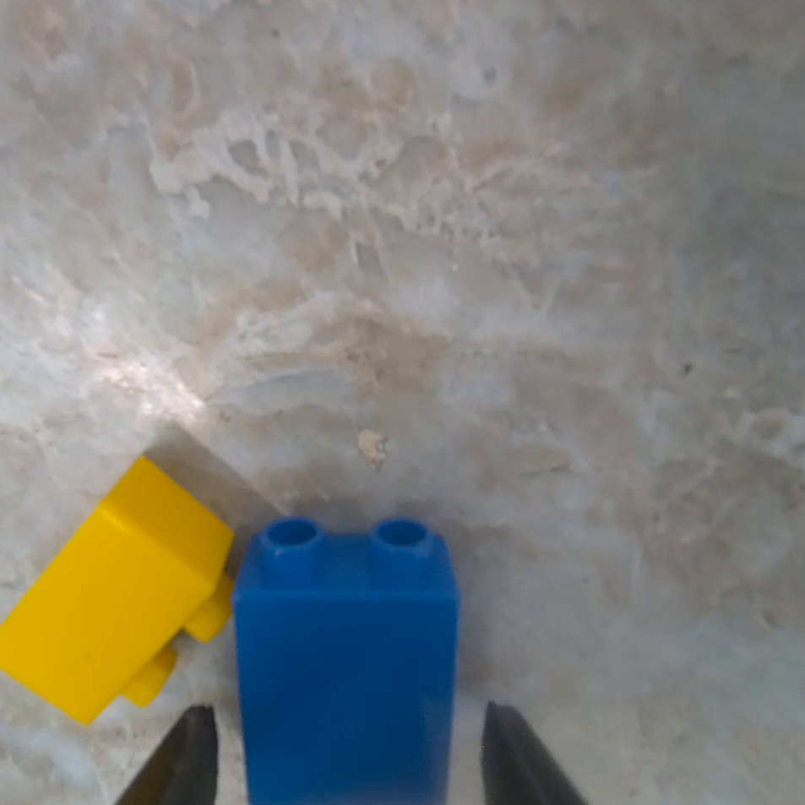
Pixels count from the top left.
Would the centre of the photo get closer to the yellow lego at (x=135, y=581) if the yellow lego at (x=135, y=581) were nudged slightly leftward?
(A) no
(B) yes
(A)
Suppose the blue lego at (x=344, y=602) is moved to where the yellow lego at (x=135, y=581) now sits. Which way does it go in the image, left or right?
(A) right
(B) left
(B)
